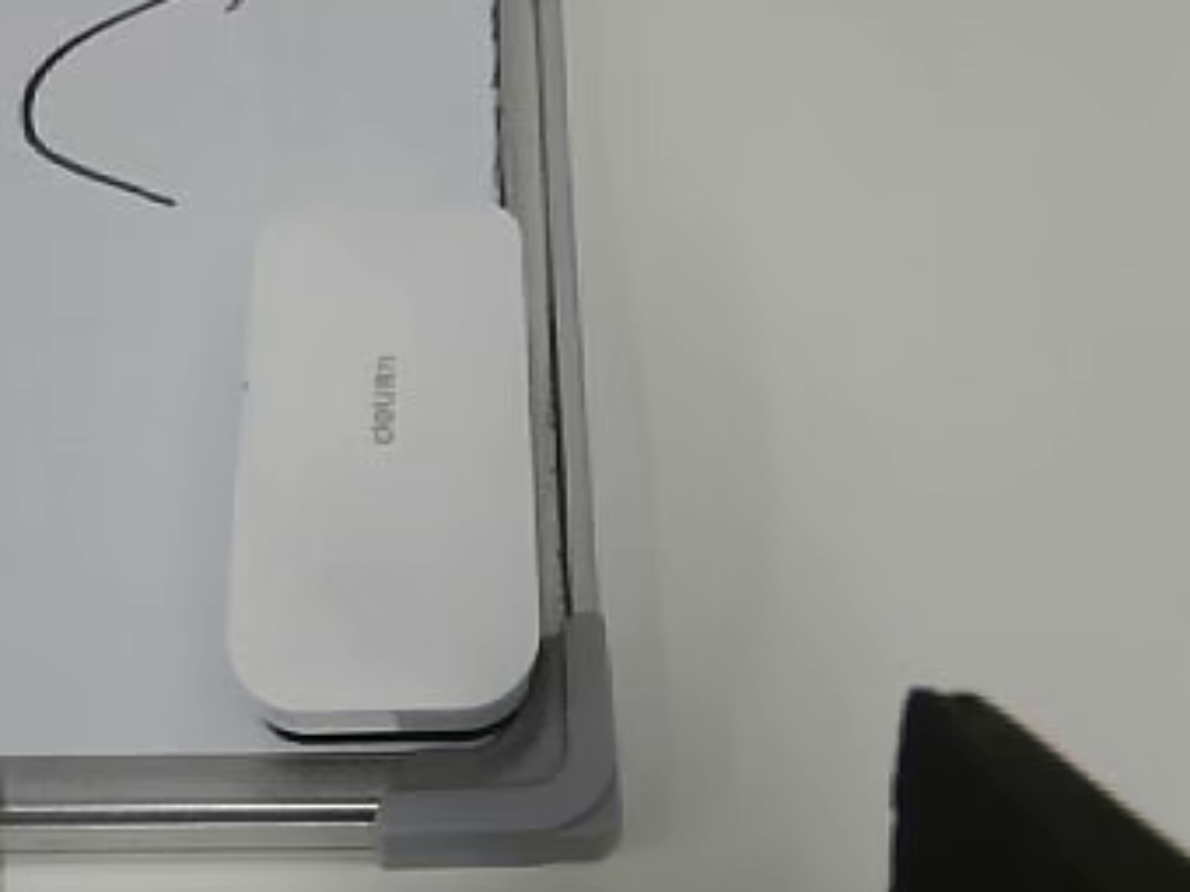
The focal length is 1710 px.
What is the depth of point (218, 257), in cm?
41.9
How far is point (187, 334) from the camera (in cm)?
40.5
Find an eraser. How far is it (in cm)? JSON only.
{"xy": [379, 470], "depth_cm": 34.6}
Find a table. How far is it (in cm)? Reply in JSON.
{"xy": [1006, 208], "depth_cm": 42.8}
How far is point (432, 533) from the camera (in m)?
0.34
